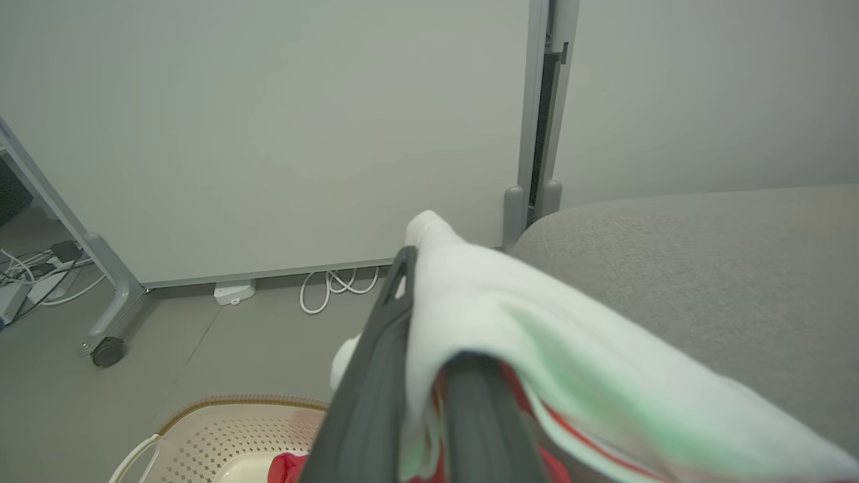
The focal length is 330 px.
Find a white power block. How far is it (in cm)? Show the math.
Pixel: (237, 290)
Edges: (214, 295), (254, 290)
Apparent span = √((254 − 214)² + (295 − 290)²) = 40 px
Physical span ≈ 9.6 cm
Depth = focal length × physical span ÷ apparent span = 330 × 9.6 ÷ 40 = 79.2 cm
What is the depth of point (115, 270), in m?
0.758
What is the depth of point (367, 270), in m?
0.876
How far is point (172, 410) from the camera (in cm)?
61.1
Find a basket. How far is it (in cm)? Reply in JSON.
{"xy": [219, 441], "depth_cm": 49.1}
